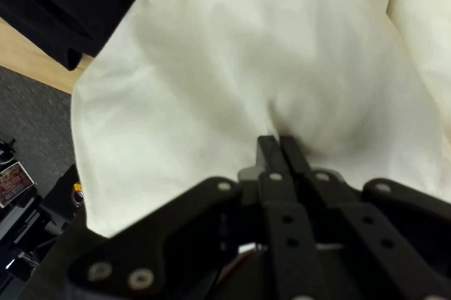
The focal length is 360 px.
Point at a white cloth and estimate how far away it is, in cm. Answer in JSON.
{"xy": [265, 52], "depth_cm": 18.2}
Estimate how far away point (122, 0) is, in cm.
25.0
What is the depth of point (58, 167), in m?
4.507
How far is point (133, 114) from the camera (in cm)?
19.6
